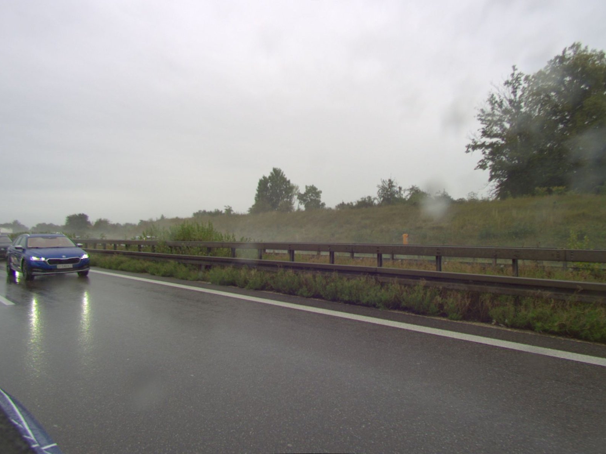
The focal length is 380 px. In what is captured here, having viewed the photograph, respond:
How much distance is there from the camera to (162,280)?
40.8 feet

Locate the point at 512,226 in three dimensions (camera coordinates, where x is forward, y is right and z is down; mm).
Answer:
(29562, 16760, -62)

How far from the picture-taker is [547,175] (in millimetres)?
41060

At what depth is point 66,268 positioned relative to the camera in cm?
1285

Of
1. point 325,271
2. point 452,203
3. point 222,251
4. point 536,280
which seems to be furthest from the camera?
point 452,203

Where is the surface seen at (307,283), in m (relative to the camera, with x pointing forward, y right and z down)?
(8.63, 0.11, 1.24)

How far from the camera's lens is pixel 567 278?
20.7 feet

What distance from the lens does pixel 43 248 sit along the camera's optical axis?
1338cm

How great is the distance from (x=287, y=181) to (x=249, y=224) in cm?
2344

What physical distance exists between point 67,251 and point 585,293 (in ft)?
46.9

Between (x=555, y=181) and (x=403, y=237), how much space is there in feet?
82.6

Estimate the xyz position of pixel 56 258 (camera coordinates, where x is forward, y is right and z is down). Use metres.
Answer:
(12.79, -8.10, 1.01)

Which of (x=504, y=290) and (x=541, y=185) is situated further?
(x=541, y=185)

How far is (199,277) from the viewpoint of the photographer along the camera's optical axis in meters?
11.9

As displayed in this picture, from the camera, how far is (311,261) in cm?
1008

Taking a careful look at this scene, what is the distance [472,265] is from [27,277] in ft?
43.7

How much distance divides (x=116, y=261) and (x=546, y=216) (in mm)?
30131

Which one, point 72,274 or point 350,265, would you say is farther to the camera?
point 72,274

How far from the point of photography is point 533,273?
22.3ft

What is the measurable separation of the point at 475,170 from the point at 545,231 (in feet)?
70.3

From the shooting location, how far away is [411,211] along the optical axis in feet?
134

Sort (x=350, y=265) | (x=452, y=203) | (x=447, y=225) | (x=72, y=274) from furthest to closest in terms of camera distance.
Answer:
(x=452, y=203) > (x=447, y=225) > (x=72, y=274) > (x=350, y=265)

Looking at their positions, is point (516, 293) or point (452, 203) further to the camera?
point (452, 203)
